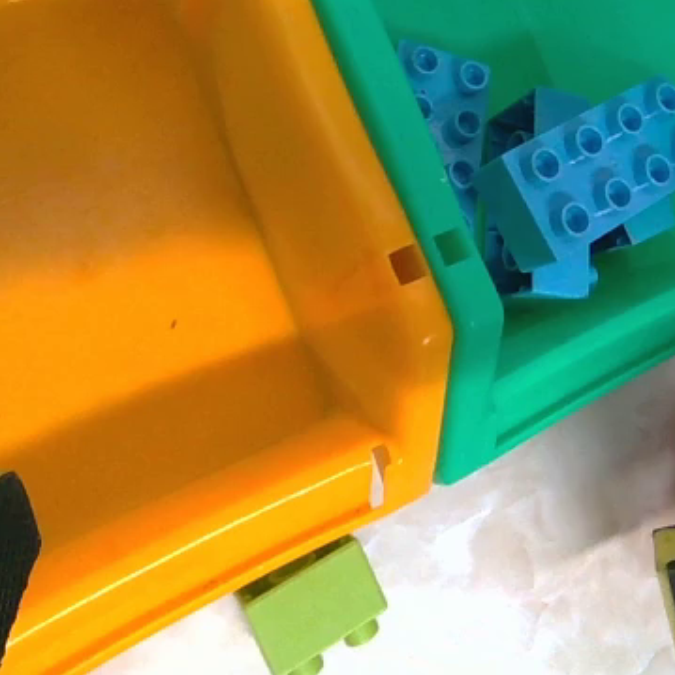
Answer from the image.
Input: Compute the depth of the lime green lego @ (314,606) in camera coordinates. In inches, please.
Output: 7.0 in
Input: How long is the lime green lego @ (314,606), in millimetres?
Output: 31 mm
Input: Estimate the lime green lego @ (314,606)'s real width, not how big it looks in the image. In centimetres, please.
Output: 2.1 cm
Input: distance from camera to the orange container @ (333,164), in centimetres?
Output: 15.2 cm
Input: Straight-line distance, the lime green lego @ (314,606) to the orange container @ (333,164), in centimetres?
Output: 10.7 cm
